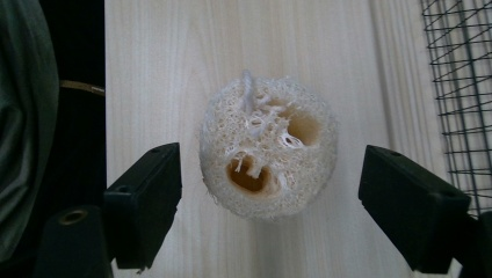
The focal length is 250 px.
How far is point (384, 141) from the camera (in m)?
0.181
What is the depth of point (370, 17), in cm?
19.3
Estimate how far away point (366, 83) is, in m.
0.187
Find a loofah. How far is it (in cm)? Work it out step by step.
Position in the image: (267, 153)
Edges: (256, 216), (278, 79)
Apparent size = √((278 - 256)² + (216 - 79)²) = 139 px
True size ≈ 5.6 cm
Distance from the camera = focal length · true size / apparent size = 250 · 5.6 / 139 = 10.1 cm
